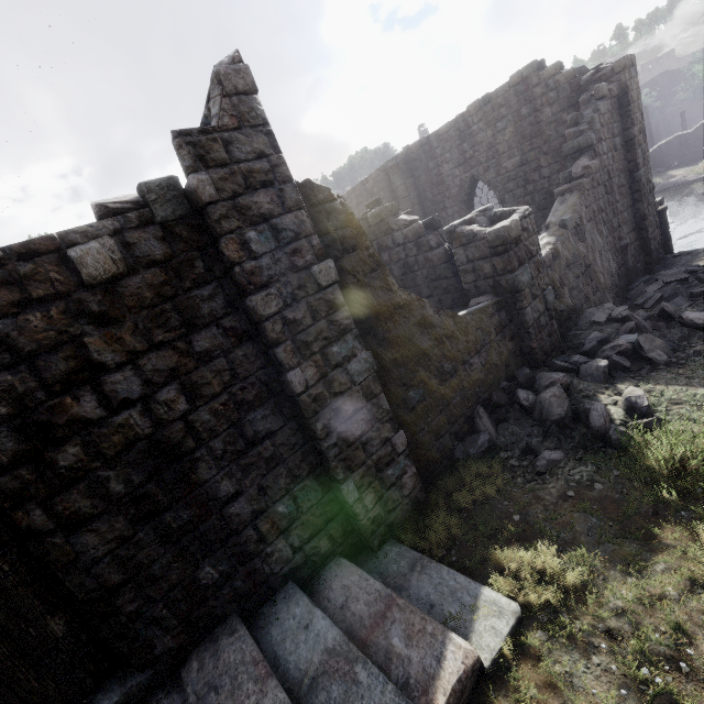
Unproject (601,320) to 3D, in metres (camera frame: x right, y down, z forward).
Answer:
(6.49, -0.82, 9.17)

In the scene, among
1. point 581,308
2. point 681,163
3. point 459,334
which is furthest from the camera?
point 681,163

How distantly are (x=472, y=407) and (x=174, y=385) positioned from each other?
545 centimetres

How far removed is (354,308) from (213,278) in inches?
83.0

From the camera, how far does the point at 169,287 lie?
4.04 metres

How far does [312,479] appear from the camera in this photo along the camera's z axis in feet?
16.5

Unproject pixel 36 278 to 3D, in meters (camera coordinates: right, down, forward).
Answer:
(-3.00, -0.70, 3.35)

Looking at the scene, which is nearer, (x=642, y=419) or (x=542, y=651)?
(x=542, y=651)

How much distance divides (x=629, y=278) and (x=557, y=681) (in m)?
13.7

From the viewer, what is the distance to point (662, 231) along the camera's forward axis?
14852 millimetres

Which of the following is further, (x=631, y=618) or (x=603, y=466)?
(x=603, y=466)

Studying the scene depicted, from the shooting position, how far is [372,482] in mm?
5273

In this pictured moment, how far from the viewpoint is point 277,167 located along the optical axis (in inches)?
178

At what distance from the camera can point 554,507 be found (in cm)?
505

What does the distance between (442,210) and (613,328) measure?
12605mm

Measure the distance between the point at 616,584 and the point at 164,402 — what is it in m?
5.41

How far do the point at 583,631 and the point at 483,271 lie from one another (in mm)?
6482

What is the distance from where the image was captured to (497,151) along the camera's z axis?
1582 cm

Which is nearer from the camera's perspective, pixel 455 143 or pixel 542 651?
pixel 542 651

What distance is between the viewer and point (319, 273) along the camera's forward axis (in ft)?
15.7

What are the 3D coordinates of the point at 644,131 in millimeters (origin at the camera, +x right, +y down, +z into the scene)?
(10598, -8003, 12773)

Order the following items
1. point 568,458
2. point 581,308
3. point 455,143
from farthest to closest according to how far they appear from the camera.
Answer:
point 455,143 → point 581,308 → point 568,458

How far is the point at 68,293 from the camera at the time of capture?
3.49 meters
